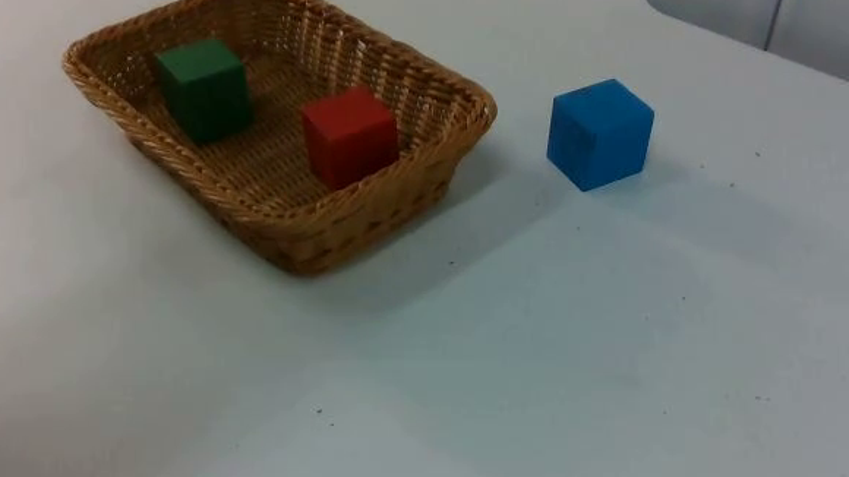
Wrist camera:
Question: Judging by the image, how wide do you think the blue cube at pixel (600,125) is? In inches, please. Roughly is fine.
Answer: About 3 inches.

